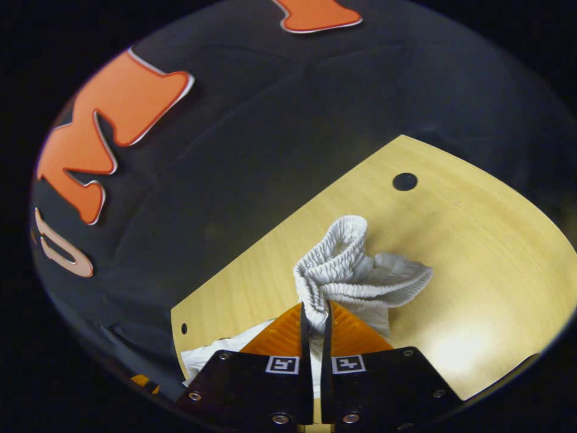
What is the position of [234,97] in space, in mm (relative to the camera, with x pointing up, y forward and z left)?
(249, 285, 110)

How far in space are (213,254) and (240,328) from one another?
0.25 m

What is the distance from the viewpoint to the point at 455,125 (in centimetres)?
30.5

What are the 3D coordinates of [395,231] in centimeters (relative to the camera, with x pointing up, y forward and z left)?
(-3.0, 31.2, -19.5)

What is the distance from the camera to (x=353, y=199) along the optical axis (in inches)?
16.77

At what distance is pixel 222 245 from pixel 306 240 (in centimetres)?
25.2

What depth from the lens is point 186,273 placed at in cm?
54.6

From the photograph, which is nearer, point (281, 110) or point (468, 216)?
point (468, 216)

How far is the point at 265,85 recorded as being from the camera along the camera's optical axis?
28.6cm

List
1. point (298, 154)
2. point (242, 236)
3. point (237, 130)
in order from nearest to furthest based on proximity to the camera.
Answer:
1. point (237, 130)
2. point (298, 154)
3. point (242, 236)

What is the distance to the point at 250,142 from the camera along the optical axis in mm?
367

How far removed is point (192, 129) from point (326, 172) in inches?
13.59

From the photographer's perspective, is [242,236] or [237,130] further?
[242,236]

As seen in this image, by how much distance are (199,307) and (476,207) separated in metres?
0.79

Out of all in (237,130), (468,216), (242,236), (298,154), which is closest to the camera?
(468,216)

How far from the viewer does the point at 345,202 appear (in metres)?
0.43

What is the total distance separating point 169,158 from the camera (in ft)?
1.03

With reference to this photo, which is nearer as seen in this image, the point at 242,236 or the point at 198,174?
the point at 198,174

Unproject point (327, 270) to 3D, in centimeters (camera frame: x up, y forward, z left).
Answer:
(-5.6, 16.4, -3.4)

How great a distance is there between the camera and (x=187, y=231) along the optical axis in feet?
1.48

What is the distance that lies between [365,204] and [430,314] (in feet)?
0.93

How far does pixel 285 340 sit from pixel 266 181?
40.4 cm

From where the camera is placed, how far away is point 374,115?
0.40 metres
